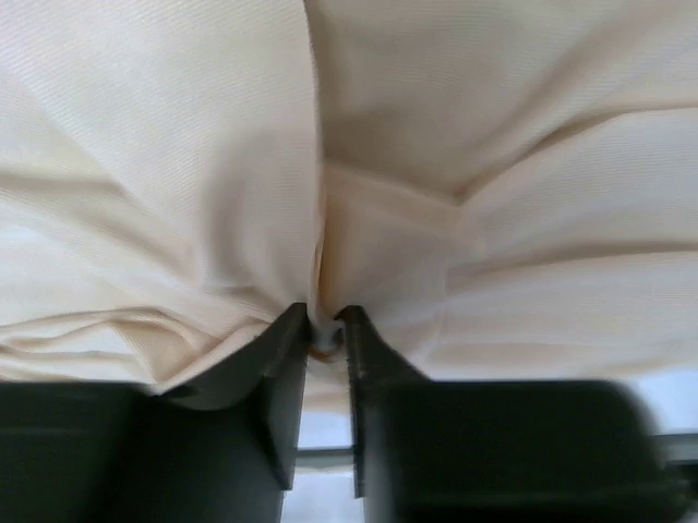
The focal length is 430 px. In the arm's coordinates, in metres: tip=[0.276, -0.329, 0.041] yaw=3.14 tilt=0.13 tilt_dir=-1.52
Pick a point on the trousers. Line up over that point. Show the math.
Trousers: at (324, 328)
Spot straight below the gripper: (326, 291)
Error right in the image ≈ -0.001 m
Error up in the image ≈ -0.008 m
Image right, in the arm's axes = (cos(yaw), sin(yaw)) = (cos(3.14), sin(3.14)) = (-1.000, 0.002)
Image up, in the arm's axes = (-sin(yaw), cos(yaw)) = (-0.002, -1.000)
Move = error right × image right + error up × image up = -0.001 × (-1.000, 0.002) + (-0.008) × (-0.002, -1.000) = (0.001, 0.008) m
Goal = tip + move = (0.276, -0.329) + (0.001, 0.008) = (0.277, -0.321) m
Distance to move = √(0.001² + 0.008²) = 0.008 m
Lined up before moving (within 0.02 m)? 0.008 < 0.02, so yes
